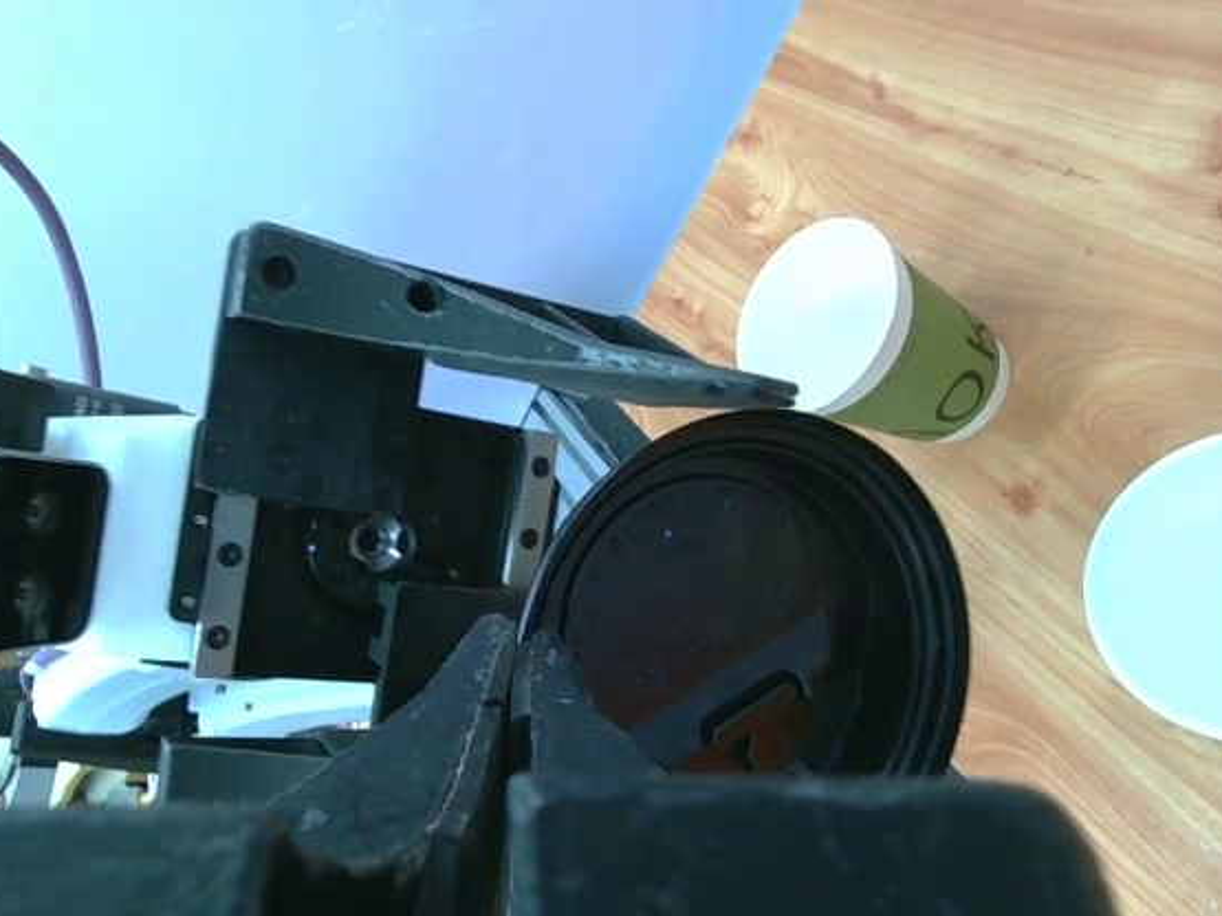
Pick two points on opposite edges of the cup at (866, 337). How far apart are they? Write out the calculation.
Actual size ≈ 13.1 cm
Opposite edges: (762, 267), (989, 419)
Size in pixels = √((989 - 762)² + (419 - 267)²) = 273 px
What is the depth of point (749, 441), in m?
0.17
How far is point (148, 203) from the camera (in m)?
0.61
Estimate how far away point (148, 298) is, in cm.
64.3
